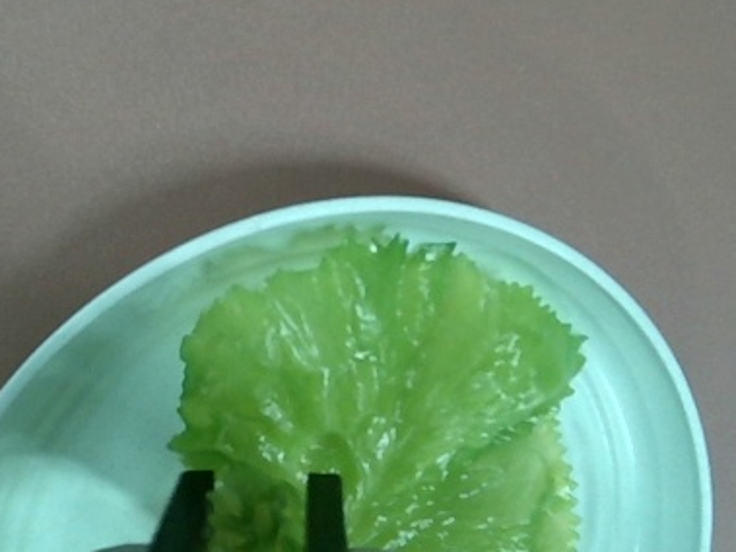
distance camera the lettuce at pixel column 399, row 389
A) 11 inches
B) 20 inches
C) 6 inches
C
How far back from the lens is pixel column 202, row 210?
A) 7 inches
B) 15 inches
A
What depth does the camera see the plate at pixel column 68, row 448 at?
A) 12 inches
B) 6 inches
B
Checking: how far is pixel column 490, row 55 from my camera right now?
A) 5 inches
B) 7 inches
B
